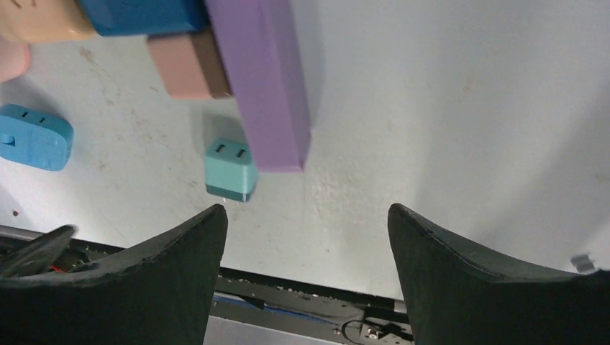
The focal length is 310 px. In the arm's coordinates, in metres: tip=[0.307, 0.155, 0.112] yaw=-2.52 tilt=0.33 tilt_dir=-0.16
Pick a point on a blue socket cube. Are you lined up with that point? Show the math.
Blue socket cube: at (231, 172)
Where the gripper would land: (339, 112)
Gap right in the picture ≈ -0.082 m
Gap up in the picture ≈ -0.048 m
Picture right, in the arm's axes = (cos(yaw), sin(yaw)) = (cos(-2.52), sin(-2.52)) = (-0.813, -0.582)
Picture up, in the arm's axes = (-sin(yaw), cos(yaw)) = (0.582, -0.813)
Move = gap right * picture right + gap up * picture up = -0.082 * (-0.813, -0.582) + (-0.048) * (0.582, -0.813) = (0.039, 0.087) m
New position = tip + move = (0.307, 0.155) + (0.039, 0.087) = (0.346, 0.242) m
Distance to move = sqrt(0.039^2 + 0.087^2) = 0.095 m
Lined up (within 0.02 m)? 0.095 >= 0.02, so no
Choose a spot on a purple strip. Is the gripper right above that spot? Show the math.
Purple strip: at (252, 24)
Where the gripper would land: (339, 112)
Gap right in the picture ≈ -0.038 m
Gap up in the picture ≈ 0.070 m
Picture right, in the arm's axes = (cos(yaw), sin(yaw)) = (cos(-2.52), sin(-2.52)) = (-0.813, -0.582)
Picture up, in the arm's axes = (-sin(yaw), cos(yaw)) = (0.582, -0.813)
Move = gap right * picture right + gap up * picture up = -0.038 * (-0.813, -0.582) + 0.070 * (0.582, -0.813) = (0.072, -0.035) m
New position = tip + move = (0.307, 0.155) + (0.072, -0.035) = (0.379, 0.120) m
Distance to move = sqrt(0.072^2 + (-0.035)^2) = 0.080 m
Lined up (within 0.02 m)? 0.080 >= 0.02, so no
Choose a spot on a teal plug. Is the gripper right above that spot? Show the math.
Teal plug: at (37, 134)
Where the gripper would land: (339, 112)
Gap right in the picture ≈ -0.272 m
Gap up in the picture ≈ -0.034 m
Picture right, in the arm's axes = (cos(yaw), sin(yaw)) = (cos(-2.52), sin(-2.52)) = (-0.813, -0.582)
Picture up, in the arm's axes = (-sin(yaw), cos(yaw)) = (0.582, -0.813)
Move = gap right * picture right + gap up * picture up = -0.272 * (-0.813, -0.582) + (-0.034) * (0.582, -0.813) = (0.201, 0.186) m
New position = tip + move = (0.307, 0.155) + (0.201, 0.186) = (0.508, 0.341) m
Distance to move = sqrt(0.201^2 + 0.186^2) = 0.274 m
Lined up (within 0.02 m)? 0.274 >= 0.02, so no
